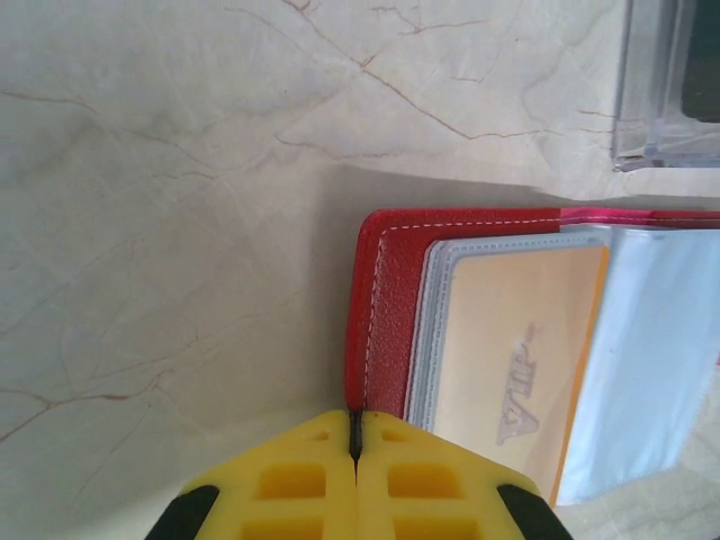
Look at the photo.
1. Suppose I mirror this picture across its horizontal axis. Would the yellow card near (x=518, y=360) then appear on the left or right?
right
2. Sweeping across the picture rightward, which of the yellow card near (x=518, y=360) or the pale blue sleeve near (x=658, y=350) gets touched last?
the pale blue sleeve
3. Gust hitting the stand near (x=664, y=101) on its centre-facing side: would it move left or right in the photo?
right
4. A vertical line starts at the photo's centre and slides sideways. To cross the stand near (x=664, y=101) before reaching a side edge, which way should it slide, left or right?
right
